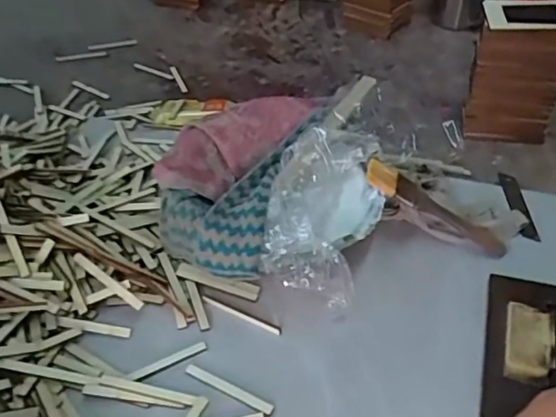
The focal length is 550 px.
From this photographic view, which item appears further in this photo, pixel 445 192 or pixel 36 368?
pixel 445 192

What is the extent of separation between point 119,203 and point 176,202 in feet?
0.380

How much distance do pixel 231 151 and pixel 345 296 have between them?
0.569 feet

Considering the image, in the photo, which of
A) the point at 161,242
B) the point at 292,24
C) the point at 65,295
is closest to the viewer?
the point at 65,295

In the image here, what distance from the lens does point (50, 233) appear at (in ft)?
1.595

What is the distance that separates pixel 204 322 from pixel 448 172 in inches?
13.05

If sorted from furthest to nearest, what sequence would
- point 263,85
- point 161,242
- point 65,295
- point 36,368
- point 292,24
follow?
point 292,24
point 263,85
point 161,242
point 65,295
point 36,368

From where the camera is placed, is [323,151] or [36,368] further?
[323,151]

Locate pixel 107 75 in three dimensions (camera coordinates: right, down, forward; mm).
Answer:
(-248, -193, 804)

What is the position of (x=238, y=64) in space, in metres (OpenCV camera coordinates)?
(-0.061, -0.221, 0.848)

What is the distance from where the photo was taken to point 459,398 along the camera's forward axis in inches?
16.77

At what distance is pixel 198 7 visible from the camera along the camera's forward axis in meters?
0.963

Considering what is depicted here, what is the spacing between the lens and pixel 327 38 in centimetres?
90.6

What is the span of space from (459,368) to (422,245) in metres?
0.137

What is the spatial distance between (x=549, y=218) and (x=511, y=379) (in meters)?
0.220

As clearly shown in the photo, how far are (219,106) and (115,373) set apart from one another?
1.265 ft

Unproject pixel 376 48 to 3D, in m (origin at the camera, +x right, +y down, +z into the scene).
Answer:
(0.157, -0.254, 0.879)

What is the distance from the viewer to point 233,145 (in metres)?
0.529

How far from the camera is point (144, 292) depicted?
0.496 metres

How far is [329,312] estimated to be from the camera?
18.76 inches

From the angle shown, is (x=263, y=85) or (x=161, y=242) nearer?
(x=161, y=242)

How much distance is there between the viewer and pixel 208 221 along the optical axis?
0.447 m

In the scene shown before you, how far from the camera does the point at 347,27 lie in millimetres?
925
